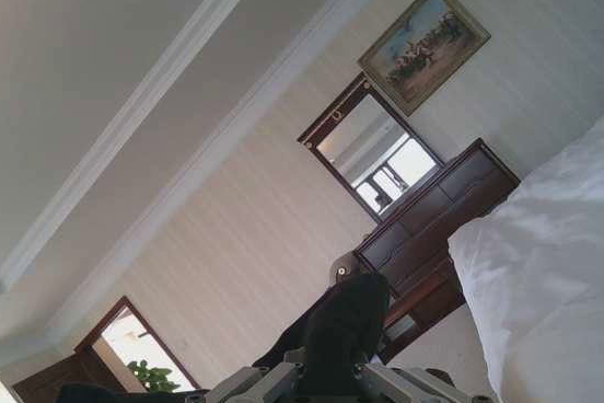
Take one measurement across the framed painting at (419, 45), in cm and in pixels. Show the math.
Physical span ~ 59.4 cm
Edges: (396, 22), (450, 76)
Apparent span = sqrt((450 - 396)**2 + (76 - 22)**2) = 76 px
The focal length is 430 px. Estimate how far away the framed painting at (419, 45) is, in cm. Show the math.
Distance = focal length * physical span / apparent span = 430 * 59.4 / 76 = 336.1 cm
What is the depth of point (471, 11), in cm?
313.1
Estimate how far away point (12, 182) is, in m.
2.632
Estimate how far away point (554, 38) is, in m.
3.011
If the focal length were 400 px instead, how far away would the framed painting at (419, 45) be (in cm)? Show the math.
Distance = focal length * physical span / apparent span = 400 * 59.4 / 76 = 312.6 cm
